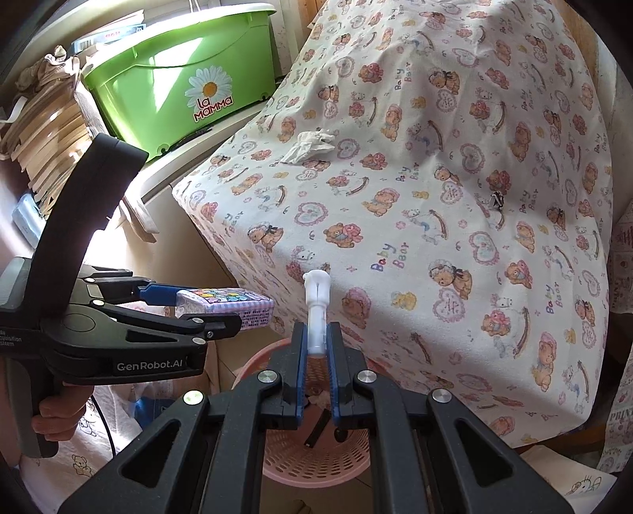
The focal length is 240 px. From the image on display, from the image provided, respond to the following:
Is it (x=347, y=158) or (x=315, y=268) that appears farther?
(x=347, y=158)

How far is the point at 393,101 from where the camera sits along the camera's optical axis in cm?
23.9

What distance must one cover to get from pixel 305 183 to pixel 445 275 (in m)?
0.18

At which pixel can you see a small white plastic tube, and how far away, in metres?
(317, 301), 0.138 metres

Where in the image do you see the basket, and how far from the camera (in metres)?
[317,455], 0.384 metres

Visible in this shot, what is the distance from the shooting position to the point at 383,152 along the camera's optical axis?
0.28m

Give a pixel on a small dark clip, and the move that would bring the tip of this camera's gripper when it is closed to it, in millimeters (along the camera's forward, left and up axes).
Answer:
(497, 200), offset (74, -196, 108)

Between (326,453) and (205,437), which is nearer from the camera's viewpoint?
(205,437)

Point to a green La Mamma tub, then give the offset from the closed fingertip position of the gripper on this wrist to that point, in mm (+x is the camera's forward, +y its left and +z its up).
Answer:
[190,79], offset (194, 248, 404)

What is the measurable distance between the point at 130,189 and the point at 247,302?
335mm

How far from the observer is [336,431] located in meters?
0.45

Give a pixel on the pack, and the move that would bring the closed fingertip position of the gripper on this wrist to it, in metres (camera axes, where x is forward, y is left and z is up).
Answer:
(226, 303), offset (0.049, 0.071, 0.008)

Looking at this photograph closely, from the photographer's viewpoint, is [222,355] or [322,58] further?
[222,355]

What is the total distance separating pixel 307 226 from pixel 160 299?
5.79 inches

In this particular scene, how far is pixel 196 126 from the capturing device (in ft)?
1.34

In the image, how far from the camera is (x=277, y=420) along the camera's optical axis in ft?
0.20

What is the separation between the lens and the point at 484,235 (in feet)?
0.59

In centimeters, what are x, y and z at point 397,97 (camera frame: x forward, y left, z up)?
(23.2, -9.9, 20.5)

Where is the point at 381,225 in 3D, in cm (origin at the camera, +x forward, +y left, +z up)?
(21.3, -5.9, 3.7)

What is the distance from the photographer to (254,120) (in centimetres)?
40.6

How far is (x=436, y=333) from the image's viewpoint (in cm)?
14.6

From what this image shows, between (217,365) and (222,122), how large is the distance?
0.60 m
